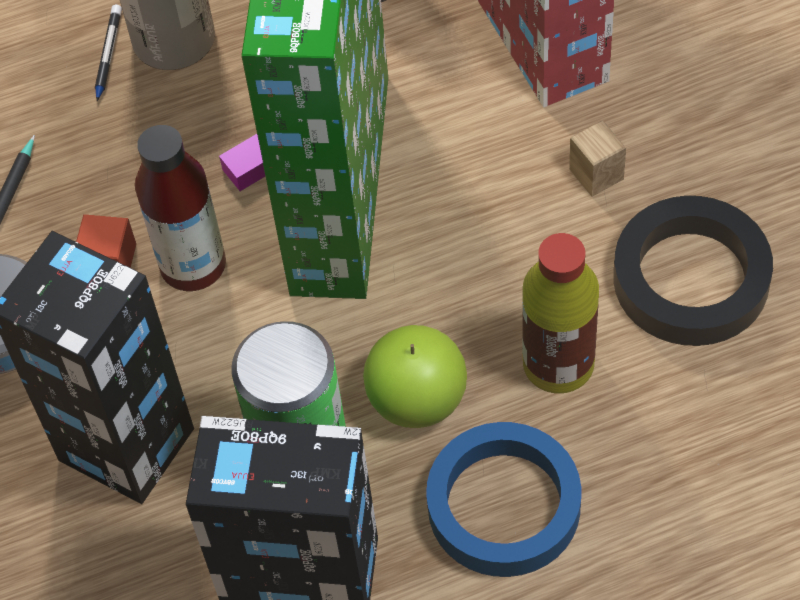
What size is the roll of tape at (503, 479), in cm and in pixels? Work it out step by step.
Actual span: about 10.6 cm
Edges: (503, 422), (503, 576)
Span in the image = 576 - 422 = 154 px
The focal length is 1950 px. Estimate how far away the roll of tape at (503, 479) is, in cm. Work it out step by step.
Distance = focal length * actual span / span in the image = 1950 * 10.6 / 154 = 134.2 cm
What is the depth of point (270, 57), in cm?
116.6
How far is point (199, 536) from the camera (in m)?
1.186
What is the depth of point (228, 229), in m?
1.440
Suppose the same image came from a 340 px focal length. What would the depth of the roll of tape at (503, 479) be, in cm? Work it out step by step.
Distance = focal length * actual span / span in the image = 340 * 10.6 / 154 = 23.4 cm
